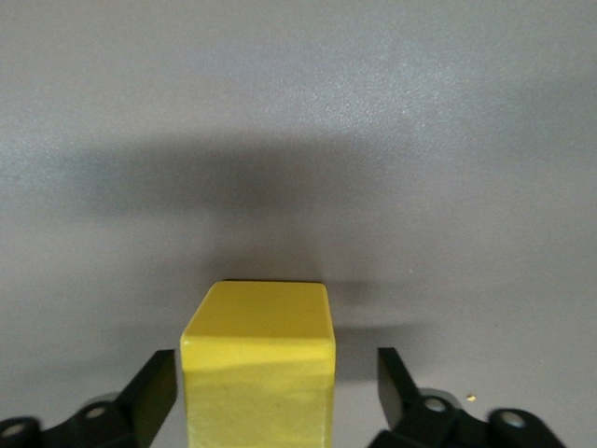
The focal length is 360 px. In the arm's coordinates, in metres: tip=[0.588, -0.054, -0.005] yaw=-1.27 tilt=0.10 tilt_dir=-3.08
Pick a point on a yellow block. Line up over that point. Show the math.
Yellow block: pixel (257, 344)
Going straight down, the gripper lands at: (277, 356)
Error right in the image ≈ -0.001 m
Error up in the image ≈ 0.036 m
Image right, in the arm's axes = (cos(yaw), sin(yaw)) = (cos(-1.27), sin(-1.27)) = (0.296, -0.955)
Image up, in the arm's axes = (-sin(yaw), cos(yaw)) = (0.955, 0.296)
Move = error right × image right + error up × image up = -0.001 × (0.296, -0.955) + 0.036 × (0.955, 0.296) = (0.034, 0.012) m
Goal = tip + move = (0.588, -0.054) + (0.034, 0.012) = (0.622, -0.042) m
Distance to move = √(0.034² + 0.012²) = 0.036 m
Lined up before moving (within 0.02 m)? 0.036 ≥ 0.02, so no
